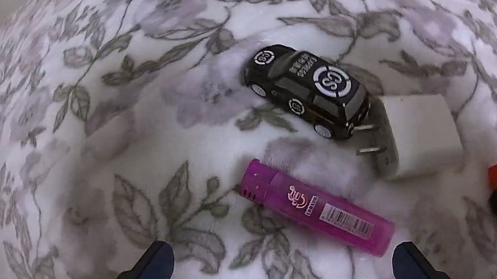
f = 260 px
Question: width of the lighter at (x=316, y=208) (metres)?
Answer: 0.019m

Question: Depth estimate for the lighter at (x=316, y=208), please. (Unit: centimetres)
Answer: 12.1cm

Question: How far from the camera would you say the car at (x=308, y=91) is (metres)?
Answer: 0.122m

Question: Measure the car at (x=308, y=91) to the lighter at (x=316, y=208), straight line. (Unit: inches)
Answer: 2.2in

